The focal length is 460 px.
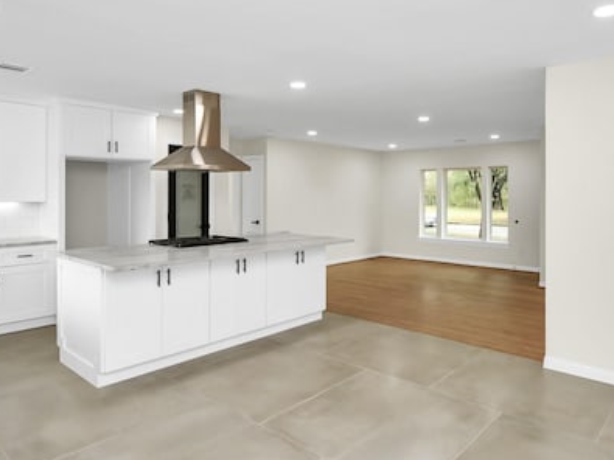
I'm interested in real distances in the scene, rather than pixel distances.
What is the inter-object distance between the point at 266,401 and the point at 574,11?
119 inches

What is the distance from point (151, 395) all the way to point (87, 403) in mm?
384

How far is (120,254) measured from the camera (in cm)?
380

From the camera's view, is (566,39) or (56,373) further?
(56,373)

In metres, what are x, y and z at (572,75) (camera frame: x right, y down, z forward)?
(2.00, -1.16, 3.18)

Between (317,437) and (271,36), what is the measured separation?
2.44 metres

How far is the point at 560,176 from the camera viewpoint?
328cm

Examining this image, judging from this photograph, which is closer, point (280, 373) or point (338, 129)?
point (280, 373)

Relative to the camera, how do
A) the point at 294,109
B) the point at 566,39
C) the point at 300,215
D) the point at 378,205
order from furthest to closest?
the point at 378,205 → the point at 300,215 → the point at 294,109 → the point at 566,39

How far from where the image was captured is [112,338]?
3502mm

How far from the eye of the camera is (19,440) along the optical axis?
111 inches

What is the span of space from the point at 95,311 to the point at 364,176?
7068 millimetres

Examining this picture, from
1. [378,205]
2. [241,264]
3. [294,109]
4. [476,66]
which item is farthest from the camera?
[378,205]

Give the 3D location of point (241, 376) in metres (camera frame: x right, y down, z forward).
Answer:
(-0.47, 1.10, 3.61)

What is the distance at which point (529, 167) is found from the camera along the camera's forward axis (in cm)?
794

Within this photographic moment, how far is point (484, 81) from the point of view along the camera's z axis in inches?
153

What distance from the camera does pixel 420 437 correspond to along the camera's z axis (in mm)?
2630

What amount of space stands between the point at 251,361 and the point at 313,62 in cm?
246

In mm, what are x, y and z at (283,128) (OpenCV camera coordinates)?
(-325, -1535, 6837)

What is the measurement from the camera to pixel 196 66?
362 centimetres

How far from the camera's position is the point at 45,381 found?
3666 mm

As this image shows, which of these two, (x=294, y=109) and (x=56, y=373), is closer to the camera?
(x=56, y=373)

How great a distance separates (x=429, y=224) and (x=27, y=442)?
815 cm
